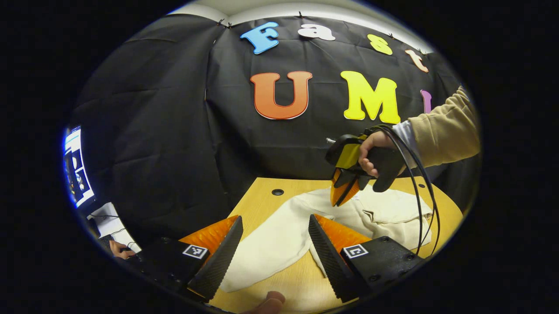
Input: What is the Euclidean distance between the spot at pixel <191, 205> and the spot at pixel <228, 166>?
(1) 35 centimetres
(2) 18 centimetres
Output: (1) 35 centimetres
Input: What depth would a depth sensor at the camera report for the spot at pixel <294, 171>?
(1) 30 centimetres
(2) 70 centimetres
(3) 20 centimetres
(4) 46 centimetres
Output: (2) 70 centimetres
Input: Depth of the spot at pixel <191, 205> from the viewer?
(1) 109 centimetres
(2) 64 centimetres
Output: (2) 64 centimetres
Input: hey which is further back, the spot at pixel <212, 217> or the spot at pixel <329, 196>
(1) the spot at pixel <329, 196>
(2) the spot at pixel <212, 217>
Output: (2) the spot at pixel <212, 217>
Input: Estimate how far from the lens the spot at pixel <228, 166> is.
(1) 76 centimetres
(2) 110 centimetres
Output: (1) 76 centimetres
